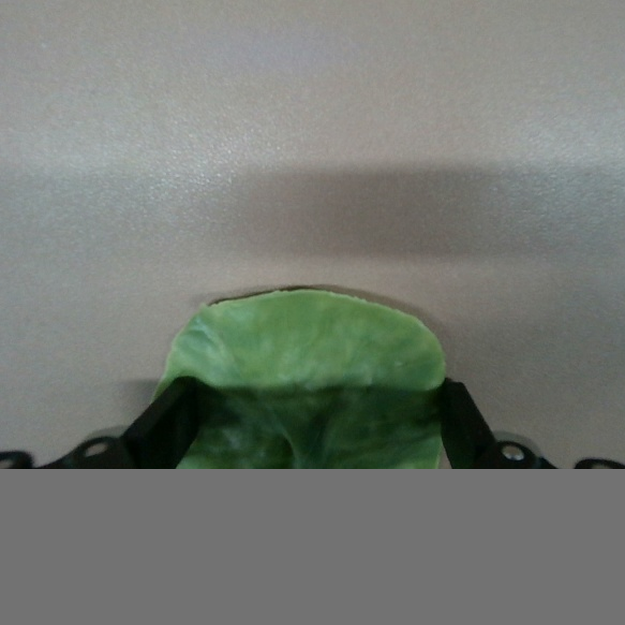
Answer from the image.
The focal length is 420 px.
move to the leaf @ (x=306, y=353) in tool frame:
left: 0 centimeters, up: 3 centimeters and back: 2 centimeters
